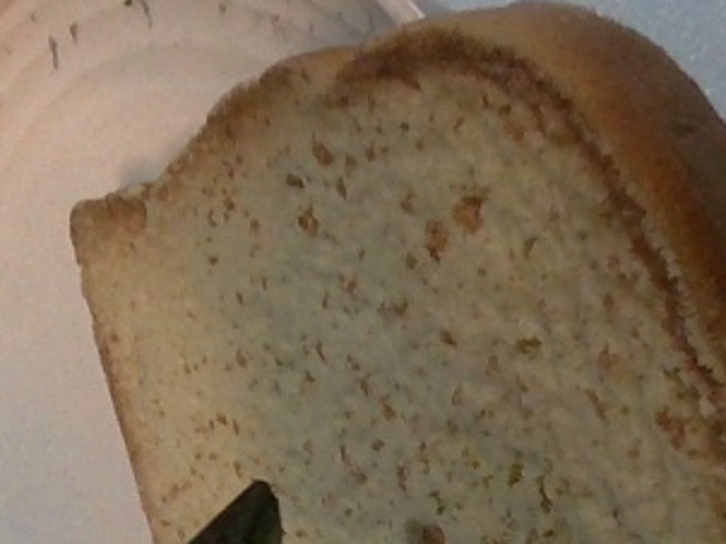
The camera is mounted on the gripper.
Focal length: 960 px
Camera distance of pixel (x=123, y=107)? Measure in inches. 8.2 in from the camera.
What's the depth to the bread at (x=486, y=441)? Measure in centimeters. Around 10.1 cm.
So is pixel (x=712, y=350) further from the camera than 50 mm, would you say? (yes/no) Yes.
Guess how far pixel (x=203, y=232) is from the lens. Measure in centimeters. 14.6 cm, roughly.
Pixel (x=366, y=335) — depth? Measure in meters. Approximately 0.116 m.
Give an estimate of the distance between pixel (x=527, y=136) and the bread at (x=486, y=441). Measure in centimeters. Roughly 3.3 cm.
